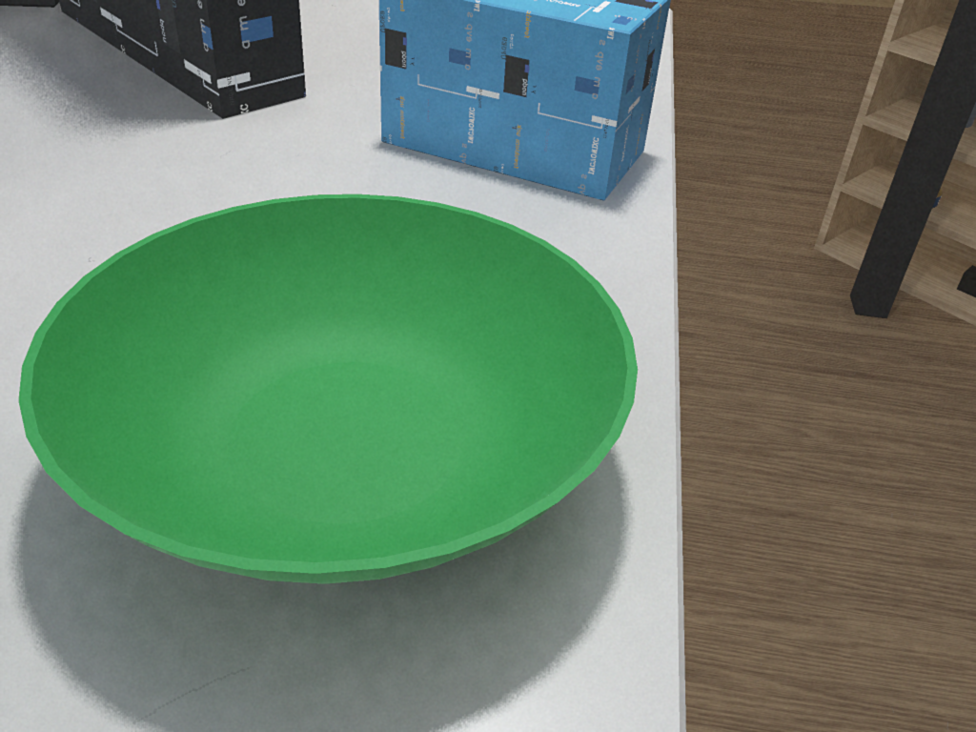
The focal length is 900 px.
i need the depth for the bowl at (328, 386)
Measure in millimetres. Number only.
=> 307
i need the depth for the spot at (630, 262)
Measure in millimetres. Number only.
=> 388
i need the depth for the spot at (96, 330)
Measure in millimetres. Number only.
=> 277
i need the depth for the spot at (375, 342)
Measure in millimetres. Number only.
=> 326
